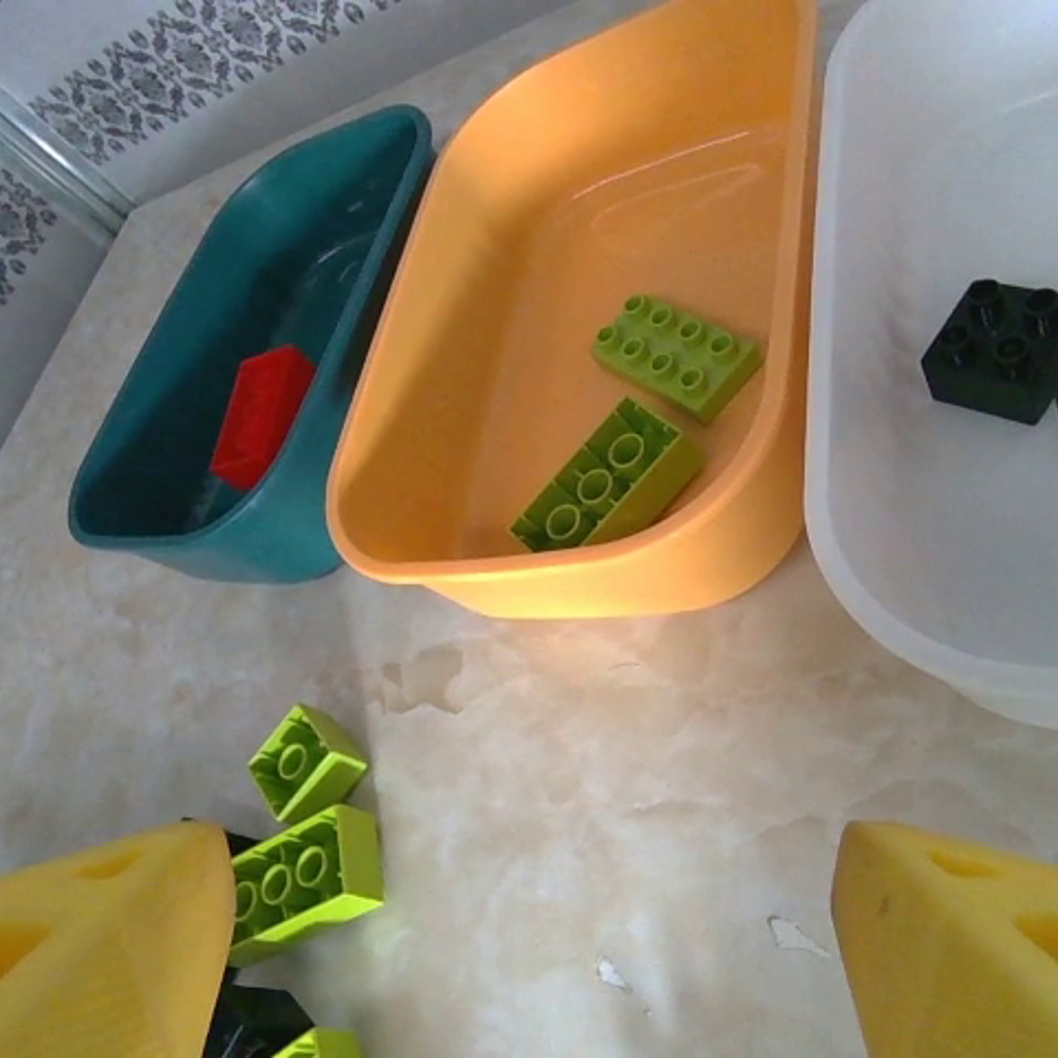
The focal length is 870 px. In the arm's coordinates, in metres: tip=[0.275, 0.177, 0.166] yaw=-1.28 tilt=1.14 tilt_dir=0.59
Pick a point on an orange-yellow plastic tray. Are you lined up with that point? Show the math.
Orange-yellow plastic tray: at (644, 164)
Spot straight below the gripper: (890, 1002)
Error right in the picture ~ -0.026 m
Error up in the picture ~ 0.333 m
Picture right, in the arm's axes = (cos(yaw), sin(yaw)) = (cos(-1.28), sin(-1.28)) = (0.287, -0.958)
Picture up, in the arm's axes = (-sin(yaw), cos(yaw)) = (0.958, 0.287)
Move = error right * picture right + error up * picture up = -0.026 * (0.287, -0.958) + 0.333 * (0.958, 0.287) = (0.312, 0.120) m
Goal = tip + move = (0.275, 0.177) + (0.312, 0.120) = (0.587, 0.297) m
Length of the move = sqrt(0.312**2 + 0.120**2) = 0.334 m
Lined up (within 0.02 m)? 0.334 >= 0.02, so no
